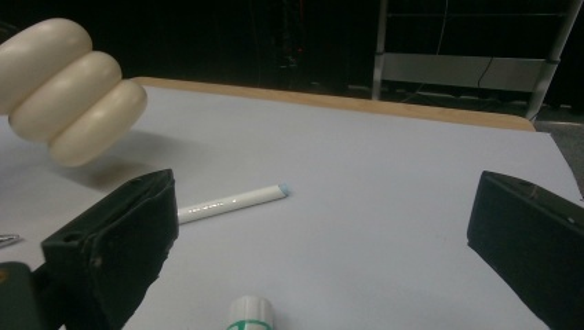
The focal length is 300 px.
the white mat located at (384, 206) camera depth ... 253 mm
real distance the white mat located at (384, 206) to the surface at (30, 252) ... 288 mm
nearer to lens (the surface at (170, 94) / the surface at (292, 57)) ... the surface at (170, 94)
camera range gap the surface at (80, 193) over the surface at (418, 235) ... 73 mm
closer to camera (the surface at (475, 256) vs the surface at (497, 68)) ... the surface at (475, 256)
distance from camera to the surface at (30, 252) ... 235 mm
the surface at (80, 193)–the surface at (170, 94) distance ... 276 mm
